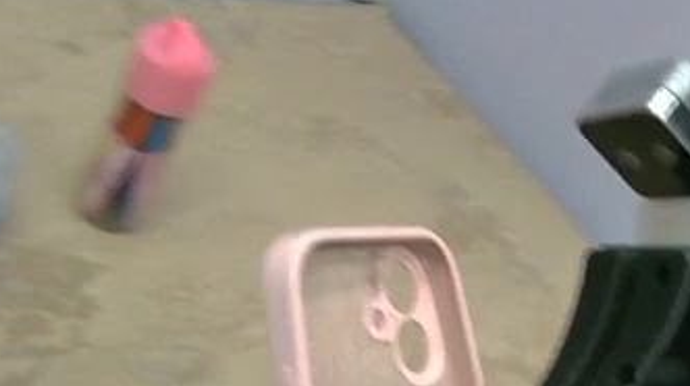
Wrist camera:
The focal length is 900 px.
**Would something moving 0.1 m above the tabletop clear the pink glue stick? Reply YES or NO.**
NO

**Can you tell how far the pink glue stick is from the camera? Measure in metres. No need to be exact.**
0.46 m

